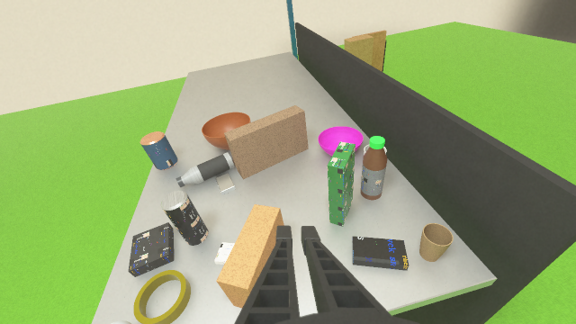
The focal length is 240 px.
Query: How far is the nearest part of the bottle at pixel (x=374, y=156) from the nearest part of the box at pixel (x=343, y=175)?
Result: About 3 centimetres
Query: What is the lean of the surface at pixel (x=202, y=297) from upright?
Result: About 90 degrees
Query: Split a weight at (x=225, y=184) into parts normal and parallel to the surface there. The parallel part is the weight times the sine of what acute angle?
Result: About 1 degree
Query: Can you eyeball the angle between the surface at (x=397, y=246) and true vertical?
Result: About 90 degrees
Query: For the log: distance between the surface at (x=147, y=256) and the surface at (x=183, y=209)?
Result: About 15 centimetres
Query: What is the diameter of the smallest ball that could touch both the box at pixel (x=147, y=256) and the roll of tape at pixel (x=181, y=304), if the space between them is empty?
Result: About 3 centimetres
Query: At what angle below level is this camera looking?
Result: About 39 degrees
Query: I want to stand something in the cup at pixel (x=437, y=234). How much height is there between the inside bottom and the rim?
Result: About 6 centimetres
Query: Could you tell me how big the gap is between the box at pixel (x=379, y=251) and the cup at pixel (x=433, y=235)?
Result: About 3 centimetres
